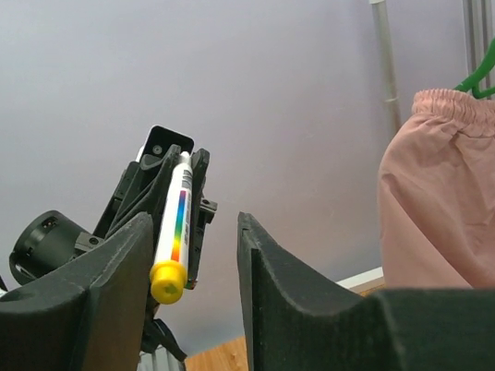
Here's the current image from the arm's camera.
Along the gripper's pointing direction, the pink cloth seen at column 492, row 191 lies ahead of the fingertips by 7.0 inches.
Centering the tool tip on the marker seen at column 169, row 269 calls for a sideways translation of 0.2 inches to the left.
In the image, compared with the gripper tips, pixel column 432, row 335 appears lower.
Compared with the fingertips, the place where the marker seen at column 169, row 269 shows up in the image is lower.
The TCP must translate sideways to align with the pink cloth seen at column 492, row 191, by 12.2 inches to the right.
